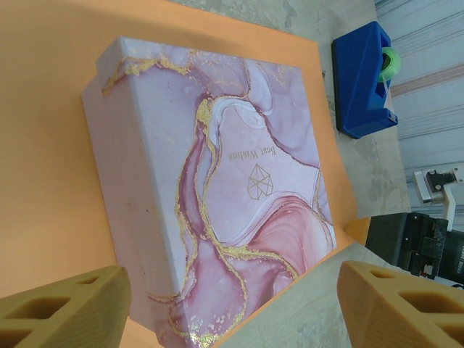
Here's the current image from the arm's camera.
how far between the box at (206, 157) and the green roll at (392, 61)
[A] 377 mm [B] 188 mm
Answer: [A] 377 mm
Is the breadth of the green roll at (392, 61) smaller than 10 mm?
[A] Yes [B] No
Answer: [B] No
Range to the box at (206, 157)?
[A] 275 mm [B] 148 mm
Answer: [B] 148 mm
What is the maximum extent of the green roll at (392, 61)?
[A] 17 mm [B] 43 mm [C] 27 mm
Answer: [B] 43 mm
